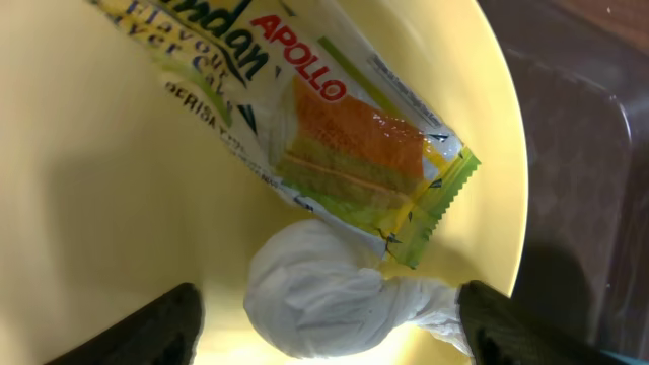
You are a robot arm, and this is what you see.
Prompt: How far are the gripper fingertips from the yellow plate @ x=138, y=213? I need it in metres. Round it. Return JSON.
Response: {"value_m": 0.06}

